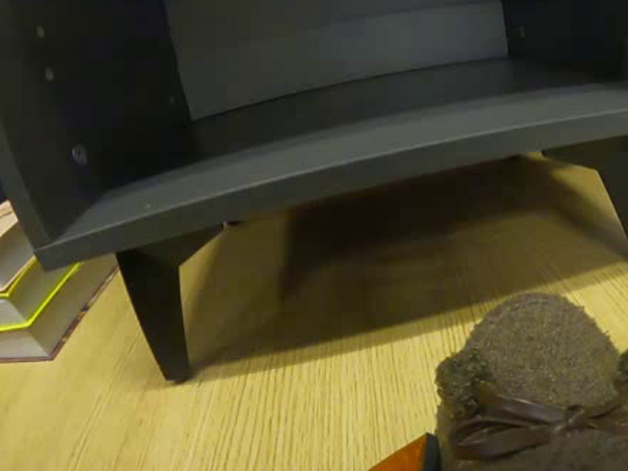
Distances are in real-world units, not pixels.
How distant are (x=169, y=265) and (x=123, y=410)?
0.111 meters

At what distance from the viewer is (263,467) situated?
191 millimetres

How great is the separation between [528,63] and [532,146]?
0.614ft

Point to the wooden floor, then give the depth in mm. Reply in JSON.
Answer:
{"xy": [205, 433], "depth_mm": 221}

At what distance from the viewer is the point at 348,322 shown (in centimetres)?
26.9

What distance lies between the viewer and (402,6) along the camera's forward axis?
367mm

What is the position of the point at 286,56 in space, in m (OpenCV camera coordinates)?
(-0.033, -0.180, 0.391)

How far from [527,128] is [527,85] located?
9.0 cm

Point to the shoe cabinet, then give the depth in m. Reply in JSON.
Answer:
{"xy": [319, 73], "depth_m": 0.400}

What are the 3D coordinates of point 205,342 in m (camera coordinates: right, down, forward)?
(-0.074, 0.078, 0.295)

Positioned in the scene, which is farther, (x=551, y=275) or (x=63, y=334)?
(x=63, y=334)

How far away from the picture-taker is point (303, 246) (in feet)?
1.229

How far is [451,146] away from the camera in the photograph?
0.617 feet

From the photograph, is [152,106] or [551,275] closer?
[551,275]

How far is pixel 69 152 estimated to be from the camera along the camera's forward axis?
0.726 feet

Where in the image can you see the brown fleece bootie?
(558, 411)

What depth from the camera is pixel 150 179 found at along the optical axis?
9.89 inches

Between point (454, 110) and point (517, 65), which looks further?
point (517, 65)

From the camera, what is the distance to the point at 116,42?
0.280 m

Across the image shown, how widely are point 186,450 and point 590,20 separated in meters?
0.374
